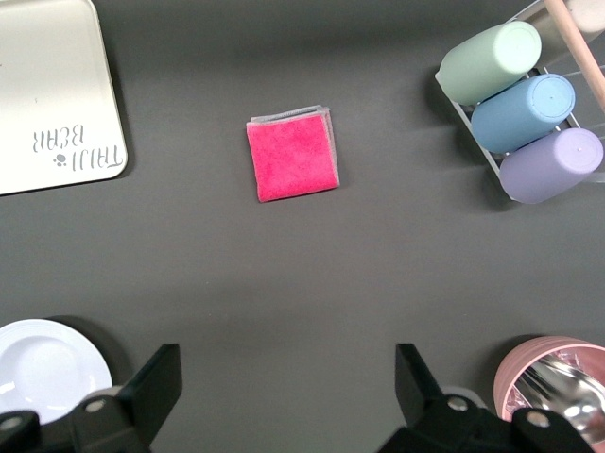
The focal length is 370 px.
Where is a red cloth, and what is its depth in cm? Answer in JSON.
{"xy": [293, 150], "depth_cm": 52.8}
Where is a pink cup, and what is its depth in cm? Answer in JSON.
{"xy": [591, 354], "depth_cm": 51.8}
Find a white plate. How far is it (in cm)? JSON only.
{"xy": [51, 365], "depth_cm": 59.5}
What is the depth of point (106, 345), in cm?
59.6
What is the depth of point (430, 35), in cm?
52.0
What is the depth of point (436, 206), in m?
0.553
